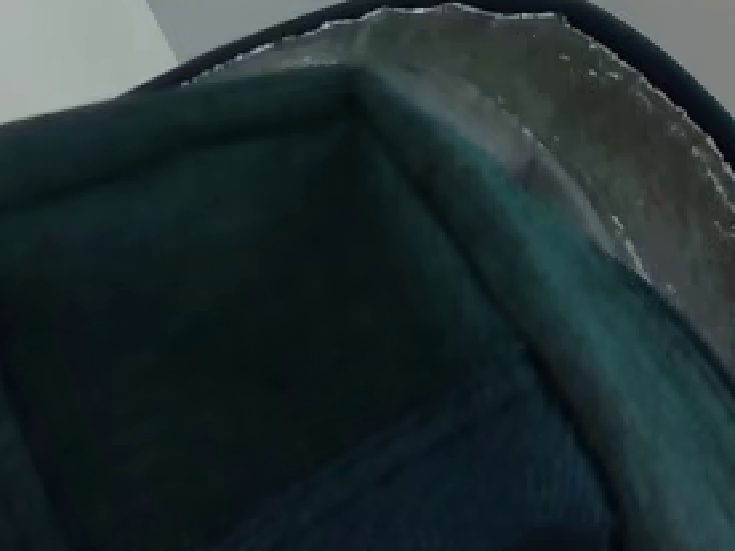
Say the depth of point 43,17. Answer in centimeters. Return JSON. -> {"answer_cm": 67.1}
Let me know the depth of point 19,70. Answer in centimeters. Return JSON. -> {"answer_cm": 61.9}
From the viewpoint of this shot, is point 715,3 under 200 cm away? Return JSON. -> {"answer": true}
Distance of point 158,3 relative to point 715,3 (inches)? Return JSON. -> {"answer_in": 23.0}
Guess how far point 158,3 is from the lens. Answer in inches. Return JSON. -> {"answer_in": 39.8}
